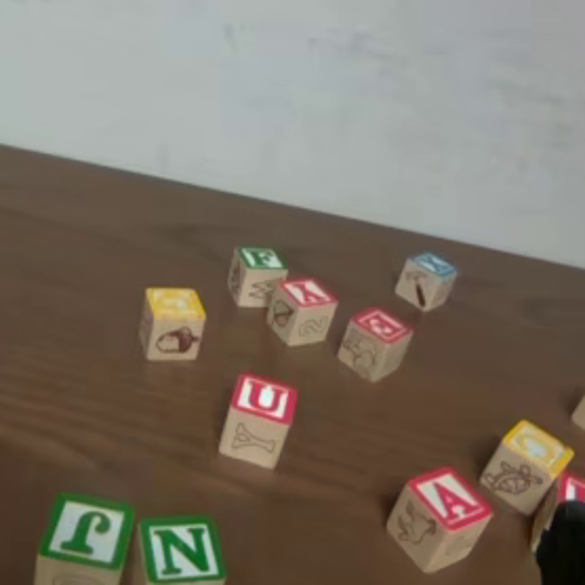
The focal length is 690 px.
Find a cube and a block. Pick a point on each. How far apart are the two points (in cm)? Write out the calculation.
Cube: at (182, 565), depth ~ 24.6 cm
Block: at (83, 552), depth ~ 24.2 cm
Gap in the image plane ~ 3.5 cm
Depth gap = 24.6 - 24.2 = 0.4 cm
Distance = sqrt(gap in the image plane**2 + depth gap**2) = sqrt(3.5**2 + 0.4**2) = 3.5 cm
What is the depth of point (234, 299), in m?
0.46
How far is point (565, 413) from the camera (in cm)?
42.7
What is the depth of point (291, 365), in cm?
41.1
